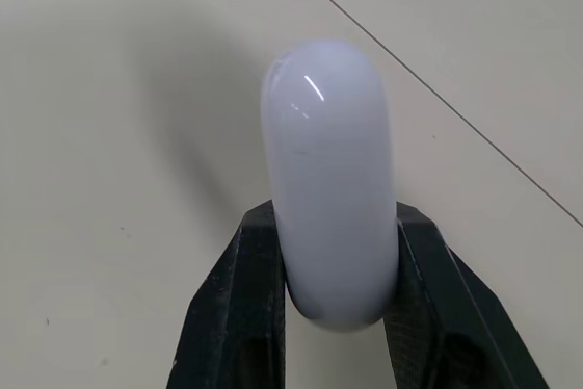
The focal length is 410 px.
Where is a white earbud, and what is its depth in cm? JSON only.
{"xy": [324, 111], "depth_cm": 6.4}
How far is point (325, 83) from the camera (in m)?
0.066
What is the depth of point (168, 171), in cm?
20.3
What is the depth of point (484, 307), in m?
0.061
